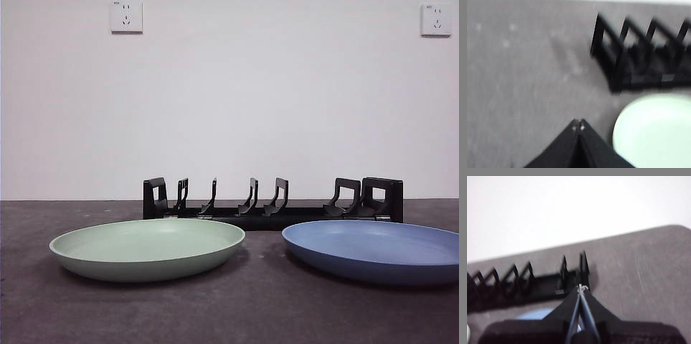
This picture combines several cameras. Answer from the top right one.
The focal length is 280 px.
the green plate located at (683,145) left-right relation to gripper:
right
gripper-frame up/down to the green plate located at (683,145) (centimetres):
14 down
the green plate located at (683,145) z-depth (centimetres):
35
